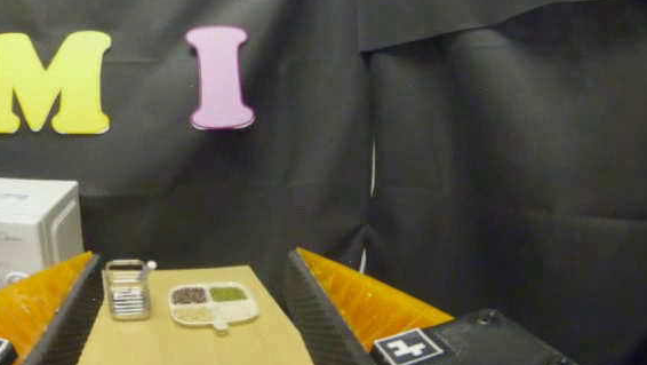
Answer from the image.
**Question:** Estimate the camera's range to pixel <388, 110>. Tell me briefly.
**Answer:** Pixel <388, 110> has a depth from the camera of 1.004m.

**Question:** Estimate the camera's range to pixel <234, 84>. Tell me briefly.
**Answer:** Pixel <234, 84> has a depth from the camera of 0.891m.

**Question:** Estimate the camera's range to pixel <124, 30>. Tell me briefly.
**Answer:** Pixel <124, 30> has a depth from the camera of 0.768m.

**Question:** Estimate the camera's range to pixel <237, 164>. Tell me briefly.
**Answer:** Pixel <237, 164> has a depth from the camera of 0.938m.

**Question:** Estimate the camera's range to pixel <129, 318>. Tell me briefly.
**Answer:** Pixel <129, 318> has a depth from the camera of 0.556m.

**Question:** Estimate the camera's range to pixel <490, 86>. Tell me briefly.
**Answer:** Pixel <490, 86> has a depth from the camera of 0.750m.

